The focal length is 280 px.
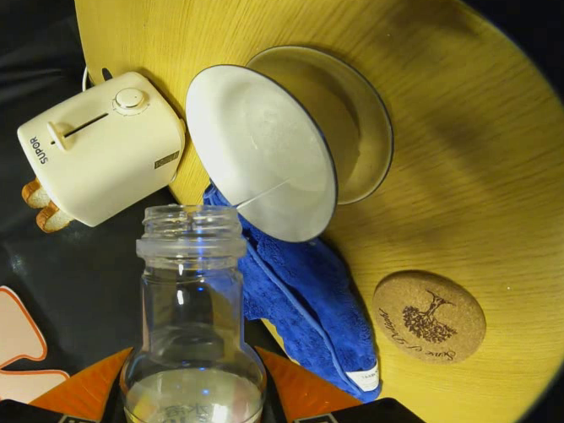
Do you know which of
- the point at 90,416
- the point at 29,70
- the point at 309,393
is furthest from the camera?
the point at 29,70

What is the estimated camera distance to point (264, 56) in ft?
0.44

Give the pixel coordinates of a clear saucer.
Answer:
(369, 127)

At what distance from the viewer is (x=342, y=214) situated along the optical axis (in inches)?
7.81

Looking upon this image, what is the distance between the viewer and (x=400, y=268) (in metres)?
0.18

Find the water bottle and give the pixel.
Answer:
[193, 338]

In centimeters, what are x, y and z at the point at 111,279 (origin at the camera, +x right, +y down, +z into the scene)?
(-25.7, 11.7, 33.8)

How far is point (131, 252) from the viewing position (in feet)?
1.22

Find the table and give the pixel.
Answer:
(458,85)

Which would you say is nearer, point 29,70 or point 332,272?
point 332,272

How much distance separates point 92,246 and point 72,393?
364 millimetres

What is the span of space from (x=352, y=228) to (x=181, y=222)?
0.14m

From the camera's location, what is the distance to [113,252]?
1.168 ft

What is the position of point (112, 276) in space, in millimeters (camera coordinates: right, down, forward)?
(-255, 112, 341)

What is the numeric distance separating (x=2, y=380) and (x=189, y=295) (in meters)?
0.46

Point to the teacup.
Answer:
(259, 153)

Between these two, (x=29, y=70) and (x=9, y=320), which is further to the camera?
(x=29, y=70)

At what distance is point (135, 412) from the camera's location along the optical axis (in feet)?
0.19

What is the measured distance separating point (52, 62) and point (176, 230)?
0.60m

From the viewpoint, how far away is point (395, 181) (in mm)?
151

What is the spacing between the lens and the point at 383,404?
6.7 cm
